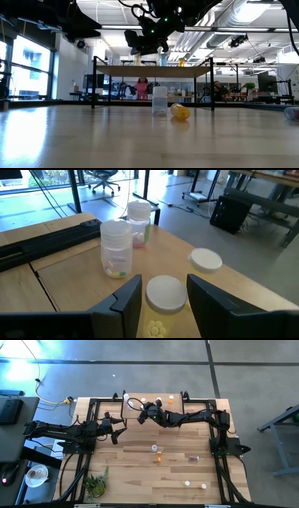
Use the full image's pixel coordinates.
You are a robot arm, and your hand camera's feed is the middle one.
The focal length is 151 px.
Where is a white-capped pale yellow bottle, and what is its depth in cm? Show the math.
Pixel: (164, 295)
Endpoints: (146, 305), (183, 308)
Size in the image = sqrt((183 - 146)**2 + (308 - 305)**2) = 37 px
Physical size ~ 2.3 cm
Distance from the camera = focal length * physical size / size in the image = 151 * 2.3 / 37 = 9.4 cm
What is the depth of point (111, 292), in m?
0.161
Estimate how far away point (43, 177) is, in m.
2.884
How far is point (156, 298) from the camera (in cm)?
8.9
